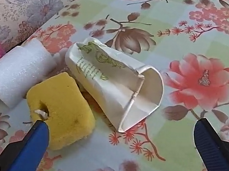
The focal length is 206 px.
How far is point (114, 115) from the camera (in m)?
0.18
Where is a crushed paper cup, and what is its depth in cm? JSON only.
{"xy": [114, 82], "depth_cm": 19.1}
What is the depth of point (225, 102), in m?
0.19
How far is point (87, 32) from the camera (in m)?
0.28
